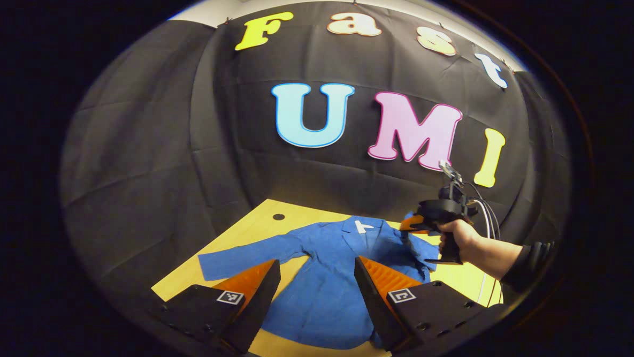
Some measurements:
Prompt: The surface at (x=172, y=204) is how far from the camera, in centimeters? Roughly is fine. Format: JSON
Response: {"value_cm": 61}

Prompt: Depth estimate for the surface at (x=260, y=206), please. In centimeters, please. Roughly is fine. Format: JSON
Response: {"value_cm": 80}

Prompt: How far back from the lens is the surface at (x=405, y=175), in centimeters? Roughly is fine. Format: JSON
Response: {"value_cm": 60}

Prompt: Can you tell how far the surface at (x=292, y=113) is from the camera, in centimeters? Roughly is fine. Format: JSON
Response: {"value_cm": 63}

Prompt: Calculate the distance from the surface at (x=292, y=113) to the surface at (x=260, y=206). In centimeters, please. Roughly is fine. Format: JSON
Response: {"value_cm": 52}

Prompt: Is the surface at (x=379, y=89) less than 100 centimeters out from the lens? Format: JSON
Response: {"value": true}

